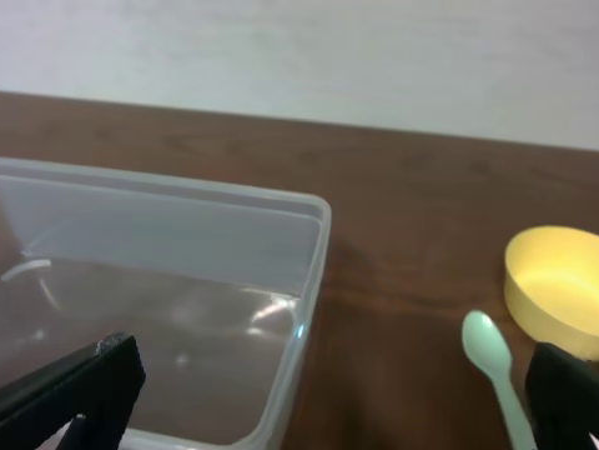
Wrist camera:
**In which direction and by how much should the end effector translate sideways to align with the mint-green spoon located at (488, 354)?**
About 4.7in right, I think.

**How much reach is still needed along the approach axis to get level with the mint-green spoon located at (488, 354)?**
6.4in more.

**In this image, is the yellow bowl located at (590, 299) less than 30in from the tips of the fingers? Answer yes or no.**
yes

